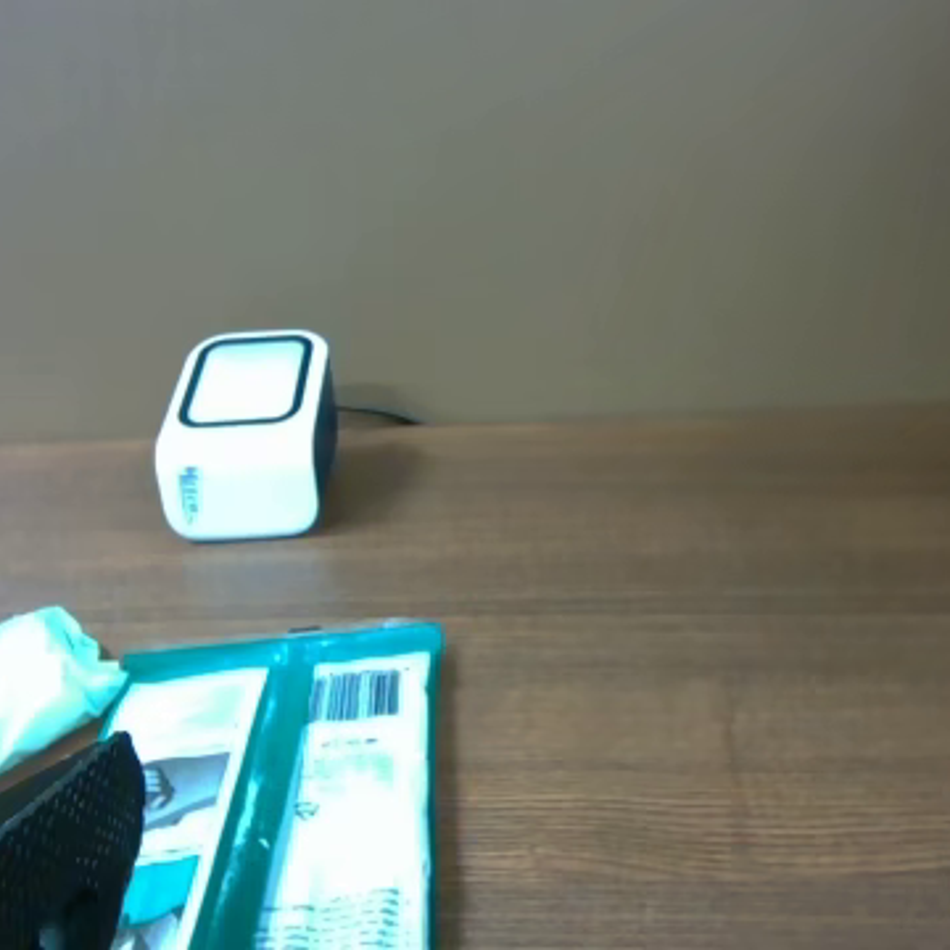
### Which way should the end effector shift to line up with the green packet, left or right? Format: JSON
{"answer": "left"}

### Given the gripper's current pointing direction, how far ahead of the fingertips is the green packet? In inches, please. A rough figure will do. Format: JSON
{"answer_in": 7}

